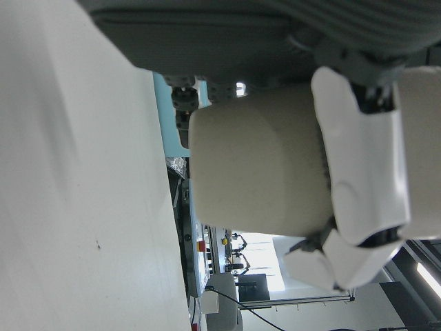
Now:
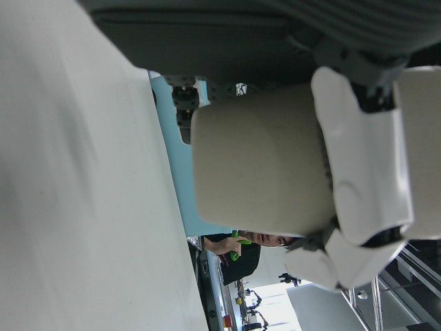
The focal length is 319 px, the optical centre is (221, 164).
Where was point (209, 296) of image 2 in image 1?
[186, 220]
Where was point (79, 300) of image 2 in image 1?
[4, 153]
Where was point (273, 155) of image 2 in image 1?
moved
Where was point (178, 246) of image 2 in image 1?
[153, 160]
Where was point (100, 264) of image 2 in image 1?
[40, 132]
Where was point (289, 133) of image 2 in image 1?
moved
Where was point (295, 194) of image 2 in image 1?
moved
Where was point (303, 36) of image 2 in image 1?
on the gripper
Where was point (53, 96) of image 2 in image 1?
out of view
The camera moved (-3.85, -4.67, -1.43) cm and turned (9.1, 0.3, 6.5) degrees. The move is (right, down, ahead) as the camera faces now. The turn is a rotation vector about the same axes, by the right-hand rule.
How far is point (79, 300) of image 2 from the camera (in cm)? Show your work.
Match in image 1: (4, 153)
Lens distortion: small
Without the rotation = (4, 153) rotated by (-9.1, -0.3, -6.5) degrees = (2, 229)
Parallax in x = 2 - 79 = -77 px
Pixels from centre = 2 - 221 = -219 px
Depth = (focal length × move right - pixels from centre × move ahead) / parallax = (319 × (-3.85) - (-219) × (-1.43)) / (-77) = (-1228.15 - 313.17) / (-77) = -1541.32 / (-77) = 20.0 cm
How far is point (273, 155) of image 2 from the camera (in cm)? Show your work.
Match in image 1: it moved, so can't triangulate
Estimated depth ≈ 10.3 cm
